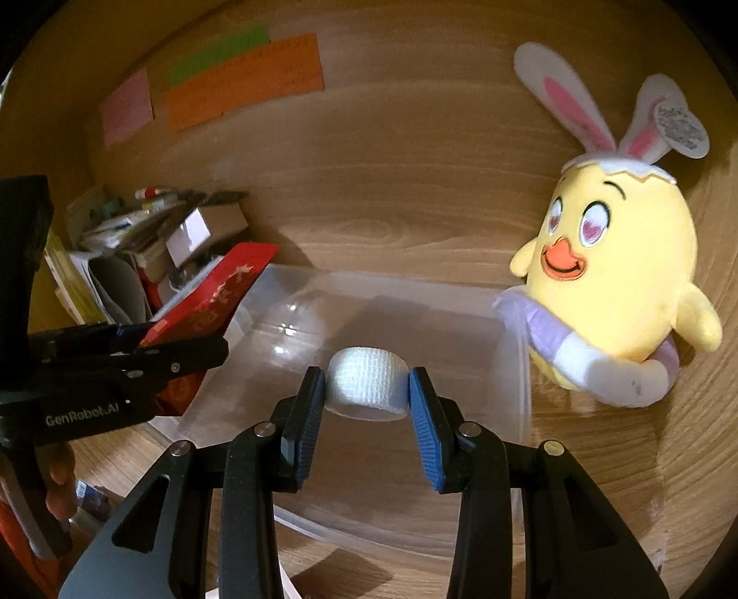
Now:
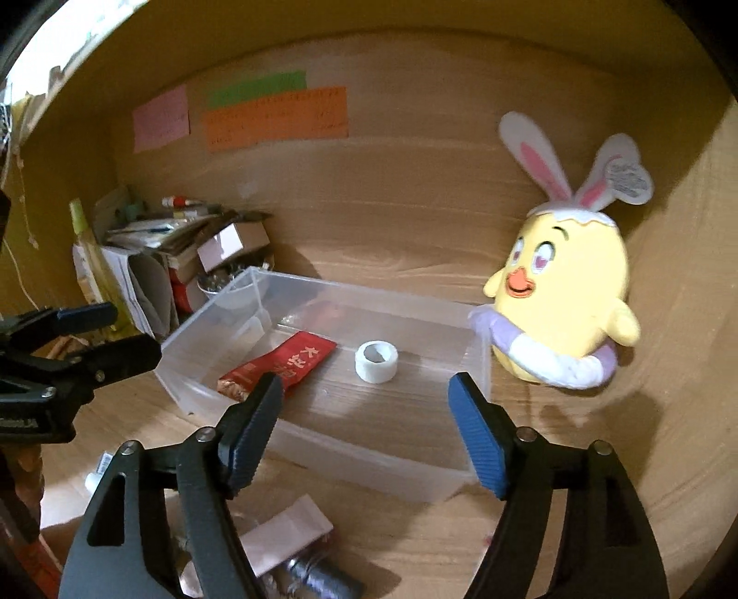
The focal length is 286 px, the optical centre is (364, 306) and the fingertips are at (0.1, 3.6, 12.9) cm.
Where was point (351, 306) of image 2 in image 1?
[347, 296]
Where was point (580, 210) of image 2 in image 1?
[632, 162]
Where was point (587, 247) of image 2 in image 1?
[649, 209]
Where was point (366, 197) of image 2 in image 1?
[355, 159]
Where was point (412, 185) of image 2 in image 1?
[409, 139]
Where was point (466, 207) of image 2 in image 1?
[482, 163]
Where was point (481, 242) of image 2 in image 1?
[503, 208]
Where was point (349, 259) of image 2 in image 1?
[342, 237]
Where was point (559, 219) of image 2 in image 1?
[609, 172]
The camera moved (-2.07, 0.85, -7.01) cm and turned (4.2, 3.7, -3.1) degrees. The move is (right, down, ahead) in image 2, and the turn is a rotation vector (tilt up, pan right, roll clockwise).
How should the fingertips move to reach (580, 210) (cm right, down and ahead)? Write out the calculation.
In image 1: (632, 162)
Lens distortion: too large to triangulate
Estimated depth ≈ 18.9 cm
Right of the camera ≈ 19.2 cm
Down from the camera ≈ -8.5 cm
From the fingertips = (right, down, depth) - fingertips = (19.2, -8.5, 18.9) - (0.1, 3.6, 12.9) = (19.1, -12.1, 6.0) cm
Would closing now pinch that exact spot? no
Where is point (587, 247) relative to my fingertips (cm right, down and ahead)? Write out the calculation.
In image 1: (649, 209)
Lens distortion: too large to triangulate
Estimated depth ≈ 17.6 cm
Right of the camera ≈ 18.2 cm
Down from the camera ≈ -4.8 cm
From the fingertips = (right, down, depth) - fingertips = (18.2, -4.8, 17.6) - (0.1, 3.6, 12.9) = (18.1, -8.4, 4.7) cm
Would closing now pinch that exact spot? no
